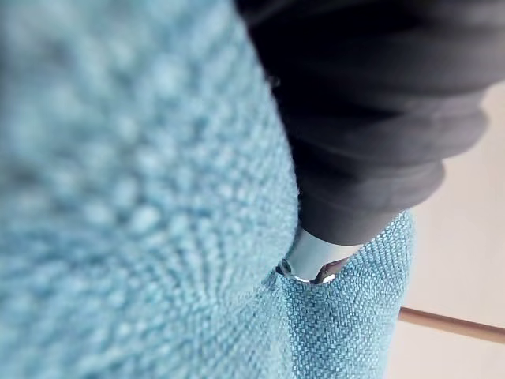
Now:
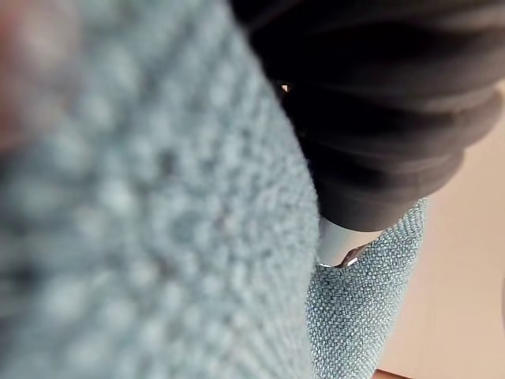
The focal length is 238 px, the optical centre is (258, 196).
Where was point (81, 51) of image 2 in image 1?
out of view
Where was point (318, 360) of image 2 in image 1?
out of view
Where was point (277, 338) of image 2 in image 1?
out of view
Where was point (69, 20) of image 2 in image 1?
out of view
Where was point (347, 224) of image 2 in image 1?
on the gripper
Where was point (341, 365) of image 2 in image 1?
out of view
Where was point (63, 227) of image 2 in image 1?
out of view
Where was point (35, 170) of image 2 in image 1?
out of view
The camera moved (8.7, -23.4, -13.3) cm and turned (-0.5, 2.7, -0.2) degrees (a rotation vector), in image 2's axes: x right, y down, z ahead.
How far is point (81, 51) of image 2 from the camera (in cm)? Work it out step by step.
In image 1: out of view, so can't triangulate
Depth: about 3.2 cm
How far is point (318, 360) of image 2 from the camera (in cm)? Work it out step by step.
In image 1: out of view, so can't triangulate
Depth: about 10.4 cm
